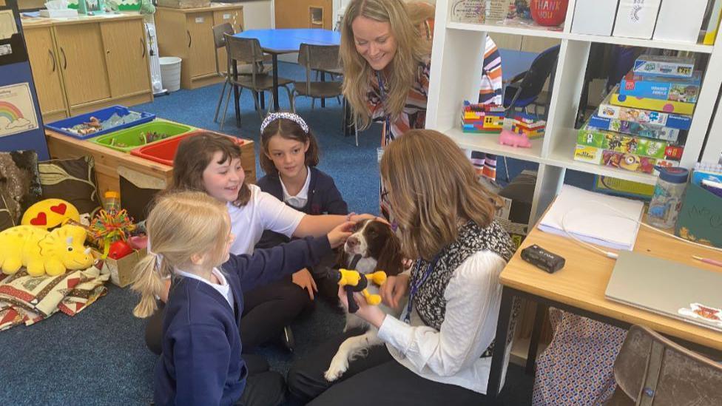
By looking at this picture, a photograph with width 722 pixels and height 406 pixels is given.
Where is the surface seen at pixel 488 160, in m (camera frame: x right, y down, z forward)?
(0.59, -0.20, 2.48)

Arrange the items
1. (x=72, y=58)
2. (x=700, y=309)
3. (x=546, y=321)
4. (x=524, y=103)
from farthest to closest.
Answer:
(x=72, y=58)
(x=524, y=103)
(x=546, y=321)
(x=700, y=309)

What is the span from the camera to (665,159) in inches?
63.6

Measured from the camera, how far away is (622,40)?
1.54 meters

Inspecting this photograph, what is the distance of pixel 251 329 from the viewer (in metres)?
1.96

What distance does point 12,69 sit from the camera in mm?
2740

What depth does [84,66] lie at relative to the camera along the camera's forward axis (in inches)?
198

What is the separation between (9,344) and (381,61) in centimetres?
184

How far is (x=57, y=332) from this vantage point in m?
2.22

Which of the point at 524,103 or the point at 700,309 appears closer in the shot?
the point at 700,309

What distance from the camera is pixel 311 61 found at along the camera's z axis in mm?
4352

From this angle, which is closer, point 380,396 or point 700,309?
point 700,309

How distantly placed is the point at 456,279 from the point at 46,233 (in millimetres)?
2070

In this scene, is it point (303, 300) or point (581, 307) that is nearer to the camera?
point (581, 307)

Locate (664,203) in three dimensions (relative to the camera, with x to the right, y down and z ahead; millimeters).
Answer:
(861, 0, 1517)

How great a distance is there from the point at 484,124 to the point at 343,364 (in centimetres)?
101

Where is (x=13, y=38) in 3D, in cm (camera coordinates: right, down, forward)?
(-175, -83, 269)

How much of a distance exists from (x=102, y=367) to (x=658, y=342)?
6.21 feet

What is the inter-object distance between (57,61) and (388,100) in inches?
157

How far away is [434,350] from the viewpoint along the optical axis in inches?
54.4

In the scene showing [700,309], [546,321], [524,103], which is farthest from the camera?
[524,103]

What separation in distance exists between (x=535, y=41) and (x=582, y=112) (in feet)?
6.04

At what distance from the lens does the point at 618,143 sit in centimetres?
167
